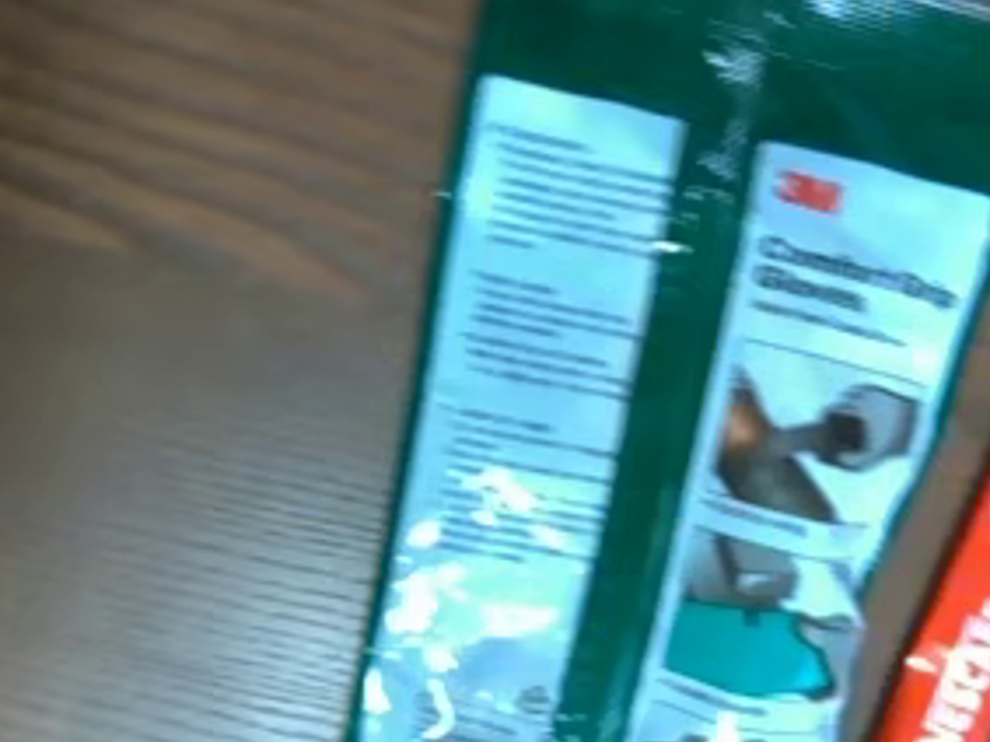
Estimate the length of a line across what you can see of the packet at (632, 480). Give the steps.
Real size ≈ 12.4 cm
Endpoints: (412, 440), (894, 529)
Apparent size = √((894 − 412)² + (529 − 440)²) = 490 px
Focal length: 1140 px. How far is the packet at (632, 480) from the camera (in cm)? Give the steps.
Distance from the camera = focal length × real size / apparent size = 1140 × 12.4 / 490 = 28.8 cm
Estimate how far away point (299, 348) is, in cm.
29.6
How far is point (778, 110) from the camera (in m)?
0.270
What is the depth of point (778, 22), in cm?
26.8
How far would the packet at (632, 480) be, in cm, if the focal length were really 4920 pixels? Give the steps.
Distance from the camera = focal length × real size / apparent size = 4920 × 12.4 / 490 = 124.5 cm
